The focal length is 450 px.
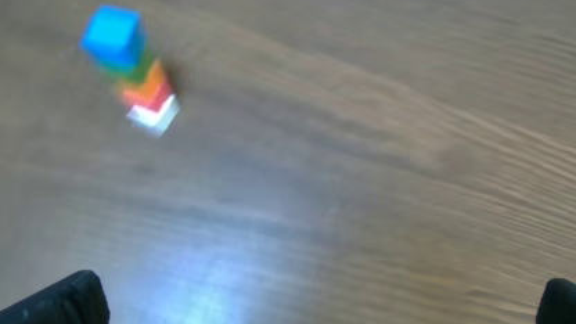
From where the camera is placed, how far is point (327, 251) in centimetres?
38.7

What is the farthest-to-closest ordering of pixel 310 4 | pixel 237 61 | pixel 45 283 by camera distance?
pixel 310 4
pixel 237 61
pixel 45 283

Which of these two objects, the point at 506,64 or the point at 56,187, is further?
the point at 506,64

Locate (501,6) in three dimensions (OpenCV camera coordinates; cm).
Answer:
(23.7, -17.2, 48.3)

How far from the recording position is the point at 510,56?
0.464 m

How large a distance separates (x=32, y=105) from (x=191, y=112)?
0.139 meters

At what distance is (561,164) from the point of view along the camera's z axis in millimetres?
428

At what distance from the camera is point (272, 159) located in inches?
16.17

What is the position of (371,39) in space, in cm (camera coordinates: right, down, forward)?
(8.7, -12.6, 46.1)

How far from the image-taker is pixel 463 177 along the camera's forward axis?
41.9cm

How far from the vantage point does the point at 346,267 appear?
1.259ft

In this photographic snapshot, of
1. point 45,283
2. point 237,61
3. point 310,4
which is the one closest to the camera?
point 45,283

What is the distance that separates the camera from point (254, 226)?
391mm

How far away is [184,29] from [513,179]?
0.349 metres

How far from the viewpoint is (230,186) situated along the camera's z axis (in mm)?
401

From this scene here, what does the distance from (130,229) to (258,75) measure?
7.05 inches

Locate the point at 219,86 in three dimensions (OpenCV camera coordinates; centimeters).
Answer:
(-6.3, -7.1, 43.1)

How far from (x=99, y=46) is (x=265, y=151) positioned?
0.547 feet

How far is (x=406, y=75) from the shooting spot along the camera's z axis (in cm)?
45.0

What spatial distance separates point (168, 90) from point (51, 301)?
0.325 metres

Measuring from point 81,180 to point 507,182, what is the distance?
1.267 feet

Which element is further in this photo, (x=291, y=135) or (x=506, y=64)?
(x=506, y=64)

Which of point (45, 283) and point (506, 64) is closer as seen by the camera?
point (45, 283)
